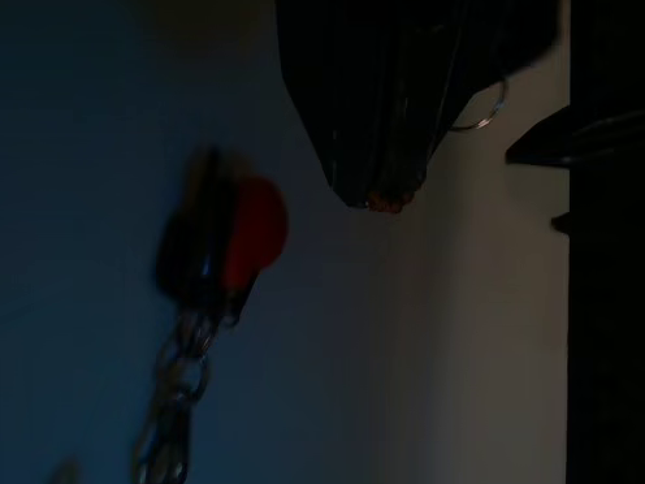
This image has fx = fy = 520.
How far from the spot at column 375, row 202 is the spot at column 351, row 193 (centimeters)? about 0.5 centimeters
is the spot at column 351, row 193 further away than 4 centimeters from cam yes
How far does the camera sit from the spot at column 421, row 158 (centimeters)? about 8.5 centimeters
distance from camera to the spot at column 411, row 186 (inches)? about 3.5 inches
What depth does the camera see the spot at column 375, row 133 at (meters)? about 0.080 meters
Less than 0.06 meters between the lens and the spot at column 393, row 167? no
